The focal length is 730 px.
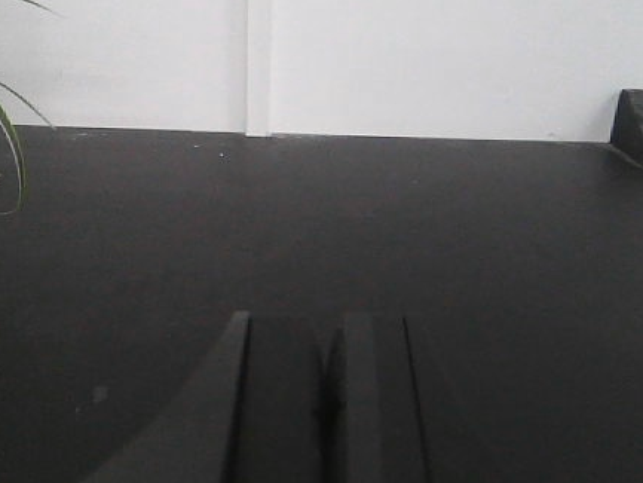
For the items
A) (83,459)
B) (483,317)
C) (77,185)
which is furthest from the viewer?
(77,185)

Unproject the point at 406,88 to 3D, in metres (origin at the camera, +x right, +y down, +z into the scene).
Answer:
(0.099, -0.179, 0.847)

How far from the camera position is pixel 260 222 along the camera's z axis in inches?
24.51

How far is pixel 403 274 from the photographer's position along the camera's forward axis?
546 millimetres

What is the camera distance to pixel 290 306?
495 mm

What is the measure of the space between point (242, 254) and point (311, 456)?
47.9 cm

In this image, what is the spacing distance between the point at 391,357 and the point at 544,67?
31.99 inches

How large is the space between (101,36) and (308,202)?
32.5 cm

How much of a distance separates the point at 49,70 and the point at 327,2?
1.040 feet

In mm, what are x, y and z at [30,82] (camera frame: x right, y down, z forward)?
(-324, -177, 816)

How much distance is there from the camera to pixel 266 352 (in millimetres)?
108

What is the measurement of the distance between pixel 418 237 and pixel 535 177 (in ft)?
0.705

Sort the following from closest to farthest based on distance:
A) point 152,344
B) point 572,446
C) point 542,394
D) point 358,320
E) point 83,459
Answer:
point 358,320 < point 83,459 < point 572,446 < point 542,394 < point 152,344

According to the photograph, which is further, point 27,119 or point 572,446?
point 27,119

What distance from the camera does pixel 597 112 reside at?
87.4cm

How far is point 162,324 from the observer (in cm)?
46.7

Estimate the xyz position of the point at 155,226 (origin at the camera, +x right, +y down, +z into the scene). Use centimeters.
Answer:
(-13.5, -1.2, 60.3)

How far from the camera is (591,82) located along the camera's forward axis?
0.857 metres

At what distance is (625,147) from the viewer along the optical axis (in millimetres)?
845

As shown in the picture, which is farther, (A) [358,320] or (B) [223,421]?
(A) [358,320]

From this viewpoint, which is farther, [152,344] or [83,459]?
[152,344]

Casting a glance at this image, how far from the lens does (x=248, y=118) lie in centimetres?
84.1

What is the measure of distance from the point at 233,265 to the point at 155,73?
0.363 metres
